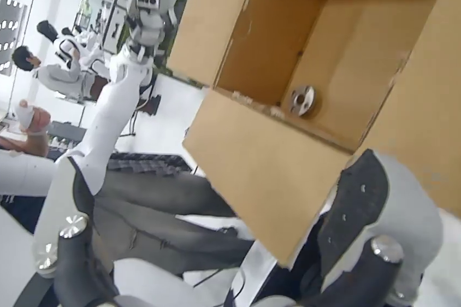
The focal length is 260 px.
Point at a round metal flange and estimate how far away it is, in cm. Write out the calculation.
Location: (302, 98)
Endpoints: (302, 116), (304, 86)
Size in pixels = √((304 − 302)² + (116 − 86)²) = 30 px
True size ≈ 5.6 cm
Depth = focal length × true size / size in pixels = 260 × 5.6 / 30 = 48.5 cm
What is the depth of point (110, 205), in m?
0.804
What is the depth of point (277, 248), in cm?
25.8
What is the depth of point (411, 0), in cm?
33.6
